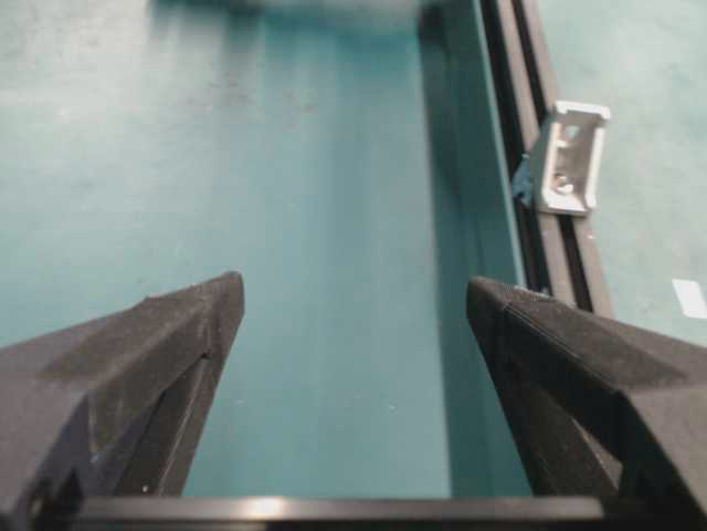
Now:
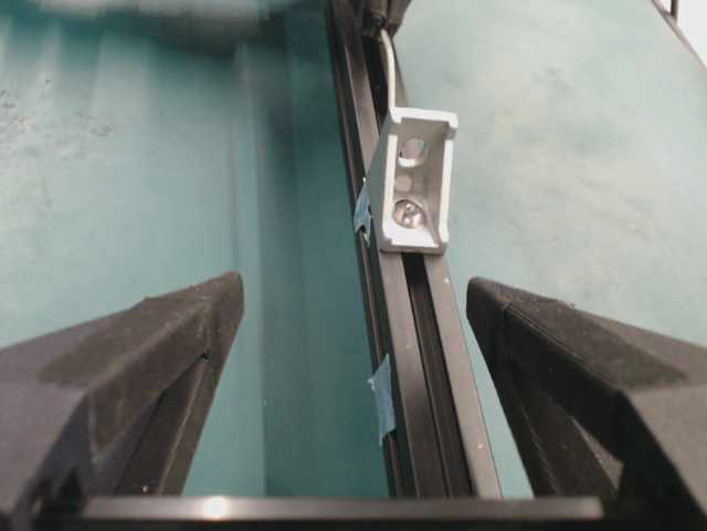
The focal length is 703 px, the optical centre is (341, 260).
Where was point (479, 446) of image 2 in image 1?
hidden
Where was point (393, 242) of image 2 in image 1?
[550, 205]
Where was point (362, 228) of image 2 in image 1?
[521, 194]
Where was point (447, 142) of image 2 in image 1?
[598, 129]
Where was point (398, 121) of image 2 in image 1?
[563, 112]
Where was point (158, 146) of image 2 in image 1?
[349, 120]
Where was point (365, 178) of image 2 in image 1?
[525, 154]
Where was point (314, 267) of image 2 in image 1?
[474, 223]
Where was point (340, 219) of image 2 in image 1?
[499, 186]
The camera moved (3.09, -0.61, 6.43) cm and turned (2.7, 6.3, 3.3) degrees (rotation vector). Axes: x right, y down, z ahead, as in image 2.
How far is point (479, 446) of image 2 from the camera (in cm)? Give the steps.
Same point in image 1: hidden, so can't triangulate
Estimated depth: about 15.7 cm
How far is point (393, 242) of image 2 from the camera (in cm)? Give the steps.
Same point in image 1: (550, 205)
Lens distortion: small
Corrected for the turn = (550, 205) rotated by (-2.7, -6.3, -3.3) degrees = (465, 230)
Disparity in x = 465 - 393 = 72 px
Pixels from centre = 465 - 341 = 124 px
Depth = (focal length * move right - pixels from centre * move ahead) / disparity = (703 * 3.09 - 124 * 6.43) / 72 = (2172.27 - 797.32) / 72 = 1374.95 / 72 = 19.1 cm
